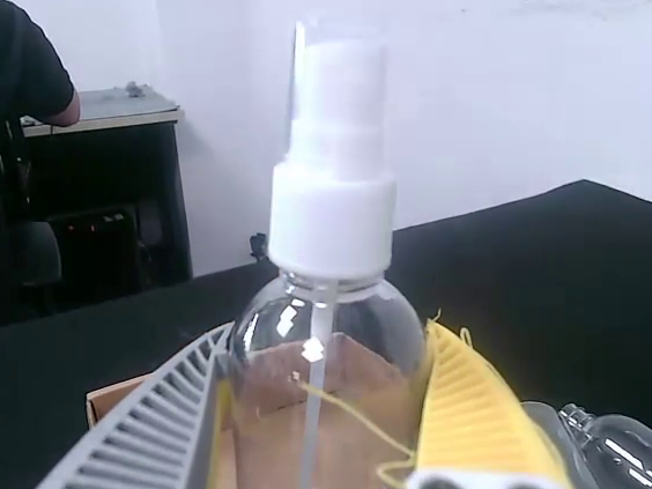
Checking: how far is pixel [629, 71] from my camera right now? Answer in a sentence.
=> The camera is separated from pixel [629, 71] by 693 mm.
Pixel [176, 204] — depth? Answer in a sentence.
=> The picture puts pixel [176, 204] at a depth of 1769 mm.
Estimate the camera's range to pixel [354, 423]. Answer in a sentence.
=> The picture puts pixel [354, 423] at a depth of 101 mm.
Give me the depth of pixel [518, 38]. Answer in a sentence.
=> Pixel [518, 38] lies at roughly 827 mm from the camera.
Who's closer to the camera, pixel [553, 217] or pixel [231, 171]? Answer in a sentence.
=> Comparing pixel [553, 217] with pixel [231, 171], the nearer to the camera is pixel [553, 217].
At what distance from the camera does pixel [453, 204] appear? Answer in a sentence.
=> The z-distance from the camera to pixel [453, 204] is 1019 mm.
